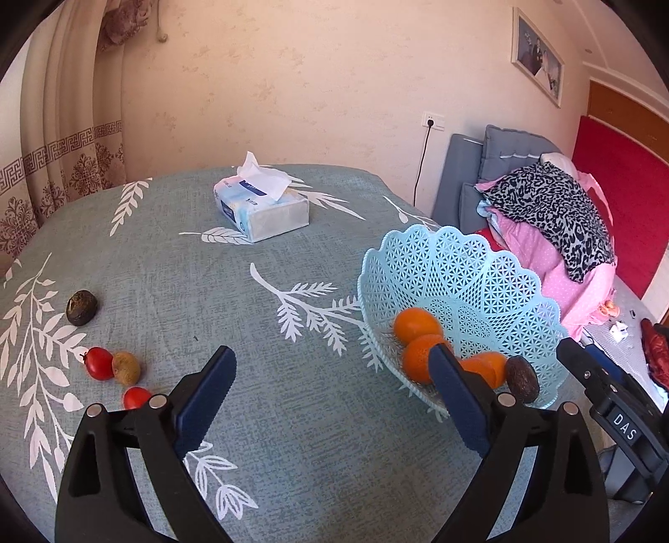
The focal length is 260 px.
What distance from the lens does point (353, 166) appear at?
3.938ft

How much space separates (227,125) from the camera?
0.861 metres

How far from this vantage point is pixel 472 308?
0.833ft

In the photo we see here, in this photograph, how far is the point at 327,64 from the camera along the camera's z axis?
0.830 metres

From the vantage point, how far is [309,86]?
878 millimetres

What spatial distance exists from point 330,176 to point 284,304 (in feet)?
1.119

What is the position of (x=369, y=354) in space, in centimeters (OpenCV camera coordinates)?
(3.2, 6.6, 20.7)

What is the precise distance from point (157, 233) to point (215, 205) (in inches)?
4.43

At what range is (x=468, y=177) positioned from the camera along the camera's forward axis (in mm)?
1320

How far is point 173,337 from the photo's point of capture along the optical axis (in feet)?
0.618

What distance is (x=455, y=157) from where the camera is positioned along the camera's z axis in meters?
1.287

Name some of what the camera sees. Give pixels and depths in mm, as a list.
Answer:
- dark brown fruit [522, 379]: 136 mm
- small brown fruit [126, 366]: 138 mm
- light blue lattice basket [480, 268]: 264 mm
- tissue box [261, 209]: 288 mm

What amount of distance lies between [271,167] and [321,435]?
0.477 metres

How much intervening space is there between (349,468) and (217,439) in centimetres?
8.9

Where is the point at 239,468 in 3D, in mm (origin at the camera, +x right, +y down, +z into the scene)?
(-58, 122, 121)

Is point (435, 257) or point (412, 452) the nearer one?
point (412, 452)

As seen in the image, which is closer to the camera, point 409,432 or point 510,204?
point 409,432

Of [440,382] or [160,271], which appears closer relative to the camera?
[440,382]
